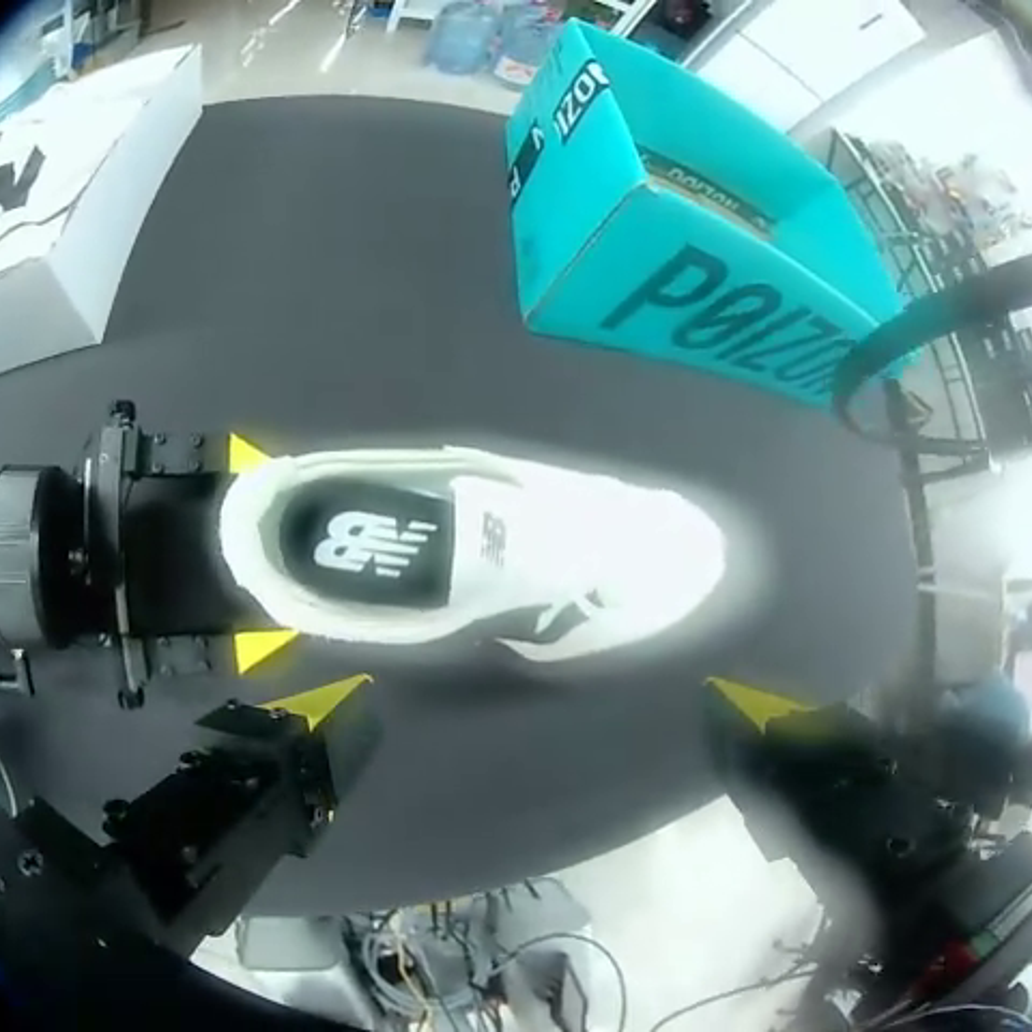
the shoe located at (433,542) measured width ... 7.7 centimeters
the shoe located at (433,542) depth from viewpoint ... 22.9 centimeters
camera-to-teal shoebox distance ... 21.0 centimeters
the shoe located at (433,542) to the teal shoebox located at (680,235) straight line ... 21.8 centimeters
